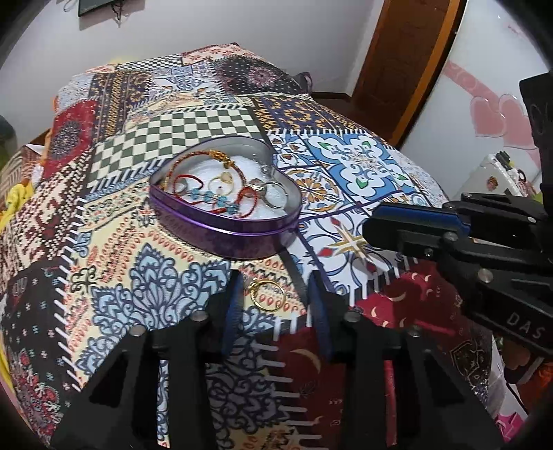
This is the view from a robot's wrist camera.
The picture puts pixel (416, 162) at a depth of 98.2cm.
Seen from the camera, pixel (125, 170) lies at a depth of 16.3cm.
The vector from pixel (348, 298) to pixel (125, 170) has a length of 21.9cm.
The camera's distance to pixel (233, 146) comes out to 17.0cm.
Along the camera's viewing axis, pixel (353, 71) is 164.6cm out.
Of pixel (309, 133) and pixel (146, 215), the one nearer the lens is pixel (146, 215).
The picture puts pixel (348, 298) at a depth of 12.0cm.
